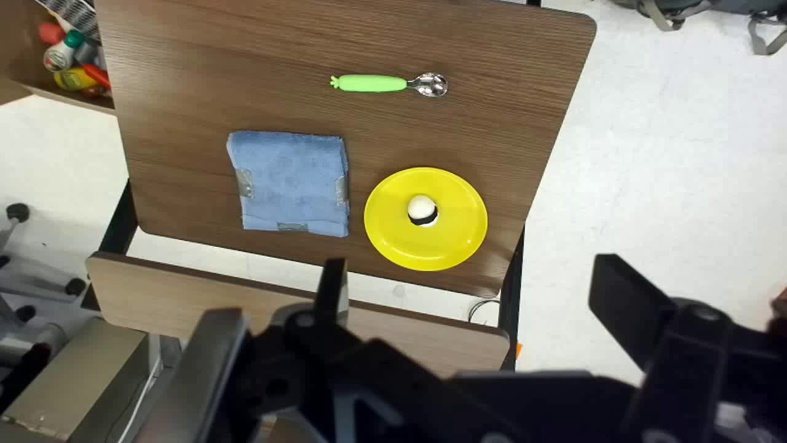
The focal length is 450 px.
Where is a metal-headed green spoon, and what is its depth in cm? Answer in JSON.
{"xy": [386, 83], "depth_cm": 57.2}
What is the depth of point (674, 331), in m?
0.100
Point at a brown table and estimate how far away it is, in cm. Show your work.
Position in the image: (246, 80)
Opposite edges: (114, 89), (548, 157)
Apparent span = sqrt((548 - 114)**2 + (157 - 89)**2) = 439 px
Actual span ~ 61.2 cm
Distance from the camera = focal length * actual span / apparent span = 450 * 61.2 / 439 = 62.7 cm
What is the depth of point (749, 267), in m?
1.492
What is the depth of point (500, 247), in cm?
69.6
